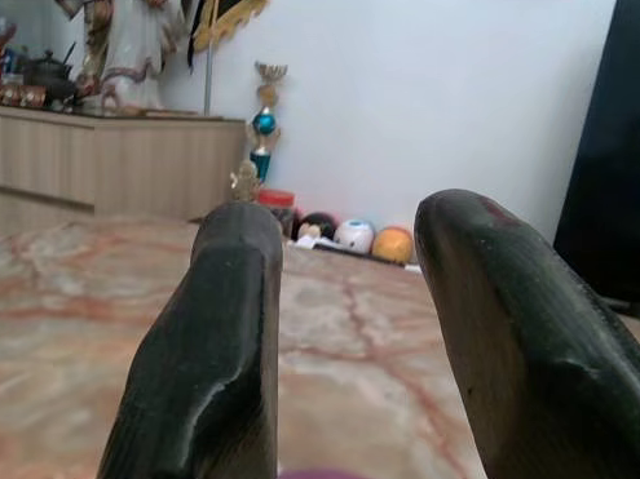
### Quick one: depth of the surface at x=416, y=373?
Roughly 49.5 cm

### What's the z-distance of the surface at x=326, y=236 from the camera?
Roughly 143.4 cm

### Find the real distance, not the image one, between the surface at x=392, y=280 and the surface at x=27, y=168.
Roughly 82.8 cm

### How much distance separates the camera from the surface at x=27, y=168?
Roughly 109.3 cm

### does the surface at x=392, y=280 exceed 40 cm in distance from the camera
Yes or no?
Yes

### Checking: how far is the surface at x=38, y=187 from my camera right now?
Roughly 109.3 cm

